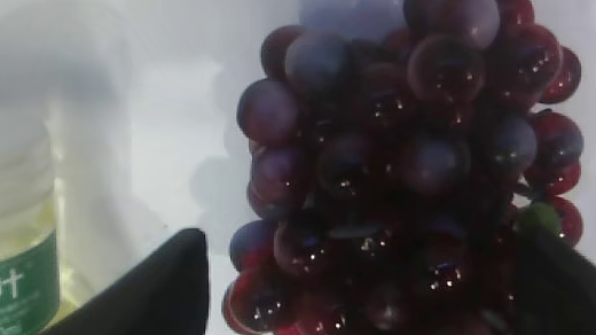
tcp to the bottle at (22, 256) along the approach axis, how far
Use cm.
2.7

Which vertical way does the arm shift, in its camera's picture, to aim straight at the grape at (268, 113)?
up

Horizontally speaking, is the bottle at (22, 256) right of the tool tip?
no

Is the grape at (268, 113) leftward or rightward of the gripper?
left

